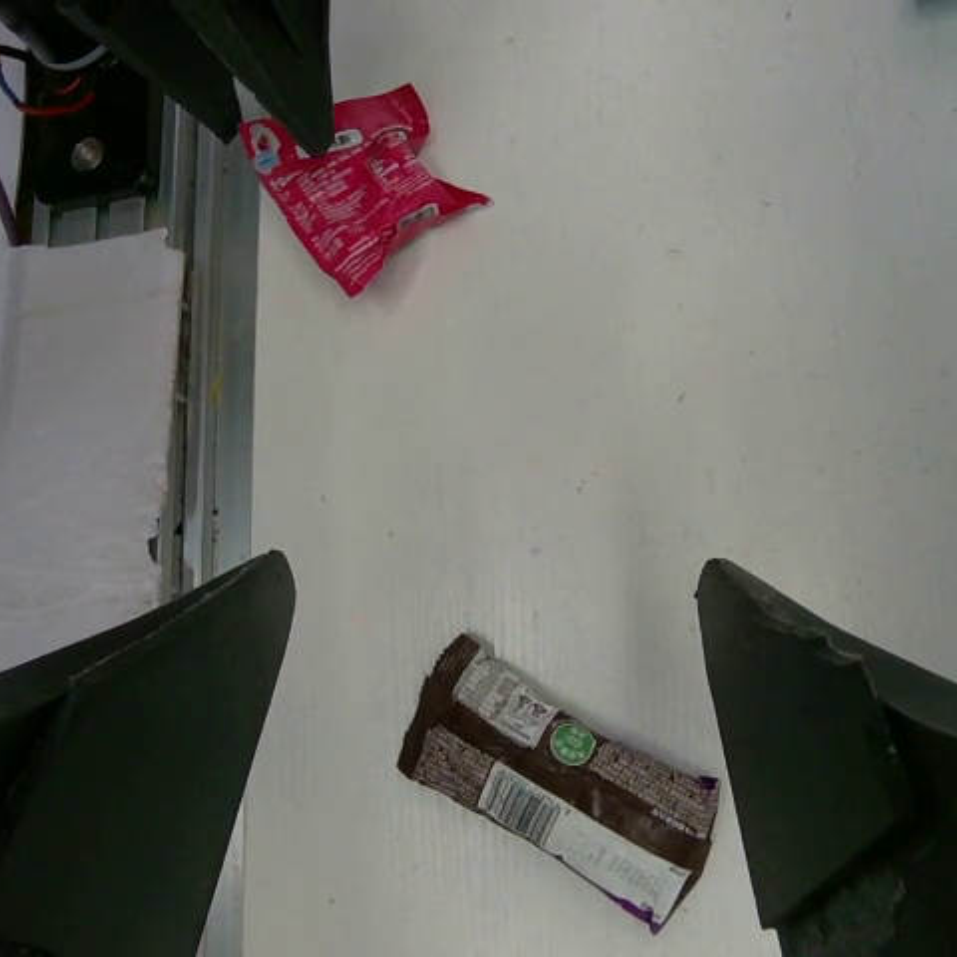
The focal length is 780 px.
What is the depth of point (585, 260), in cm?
35.2
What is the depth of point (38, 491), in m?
0.388
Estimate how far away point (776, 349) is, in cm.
32.7
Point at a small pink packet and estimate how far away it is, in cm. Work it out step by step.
Position in the image: (359, 200)
Endpoints: (287, 218), (427, 123)
Apparent span = √((427 − 287)² + (218 − 123)²) = 169 px
Physical span ≈ 8.3 cm
Depth = focal length × physical span / apparent span = 780 × 8.3 / 169 = 38.3 cm
